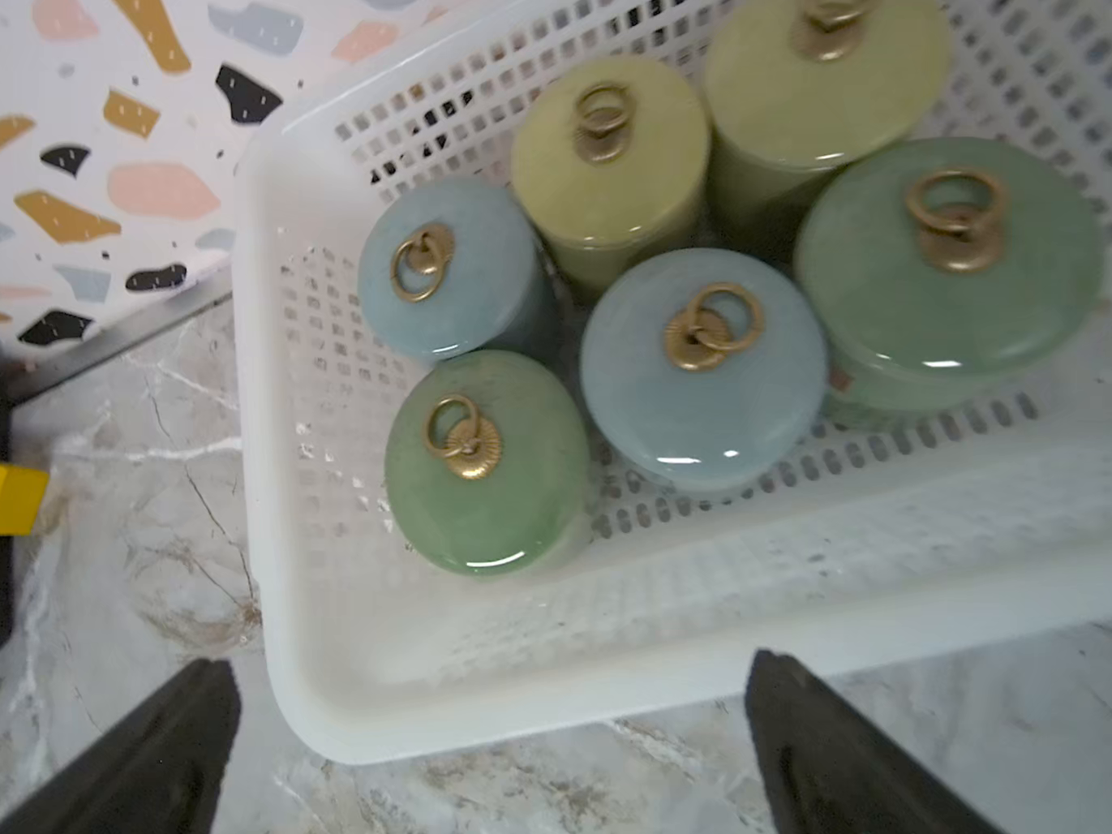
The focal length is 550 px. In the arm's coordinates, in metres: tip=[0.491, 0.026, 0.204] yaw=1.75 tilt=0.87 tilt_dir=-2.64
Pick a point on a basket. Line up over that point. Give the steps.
Basket: pixel (1092, 536)
Spot straight below the gripper: (593, 645)
Error right in the image ≈ 0.130 m
Error up in the image ≈ 0.028 m
Image right, in the arm's axes = (cos(yaw), sin(yaw)) = (cos(1.75), sin(1.75)) = (-0.178, 0.984)
Image up, in the arm's axes = (-sin(yaw), cos(yaw)) = (-0.984, -0.178)
Move = error right × image right + error up × image up = 0.130 × (-0.178, 0.984) + 0.028 × (-0.984, -0.178) = (-0.051, 0.123) m
Target = tip + move = (0.491, 0.026) + (-0.051, 0.123) = (0.440, 0.149) m
Length of the move = √((-0.051)² + 0.123²) = 0.133 m
Lined up before moving (within 0.02 m)? 0.133 ≥ 0.02, so no
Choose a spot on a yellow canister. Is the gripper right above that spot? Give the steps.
Yellow canister: pixel (827, 63)
Spot straight below the gripper: (593, 645)
Error right in the image ≈ 0.094 m
Error up in the image ≈ 0.176 m
Image right, in the arm's axes = (cos(yaw), sin(yaw)) = (cos(1.75), sin(1.75)) = (-0.178, 0.984)
Image up, in the arm's axes = (-sin(yaw), cos(yaw)) = (-0.984, -0.178)
Move = error right × image right + error up × image up = 0.094 × (-0.178, 0.984) + 0.176 × (-0.984, -0.178) = (-0.190, 0.061) m
Target = tip + move = (0.491, 0.026) + (-0.190, 0.061) = (0.301, 0.087) m
Length of the move = √((-0.190)² + 0.061²) = 0.200 m
Lined up (within 0.02 m)? 0.200 ≥ 0.02, so no
